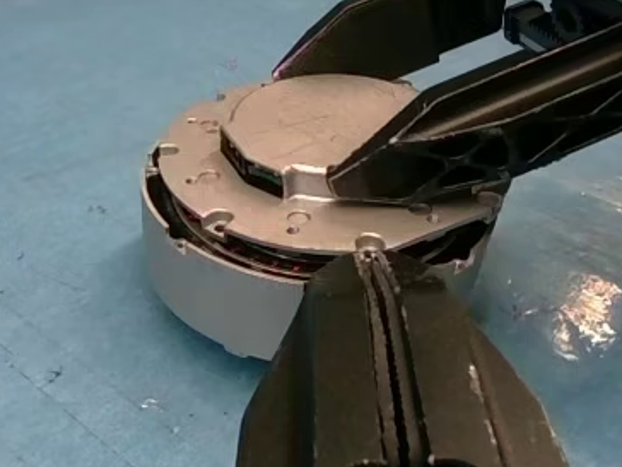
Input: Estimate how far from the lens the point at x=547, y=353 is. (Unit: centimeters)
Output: About 17.6 cm.
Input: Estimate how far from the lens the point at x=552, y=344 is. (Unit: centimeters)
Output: About 17.9 cm.
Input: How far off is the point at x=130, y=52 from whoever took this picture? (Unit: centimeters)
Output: About 29.9 cm.
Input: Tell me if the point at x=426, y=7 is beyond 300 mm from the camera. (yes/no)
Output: No.
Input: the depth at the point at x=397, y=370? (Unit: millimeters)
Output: About 72 mm.
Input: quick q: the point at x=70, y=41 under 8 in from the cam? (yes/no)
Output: No.
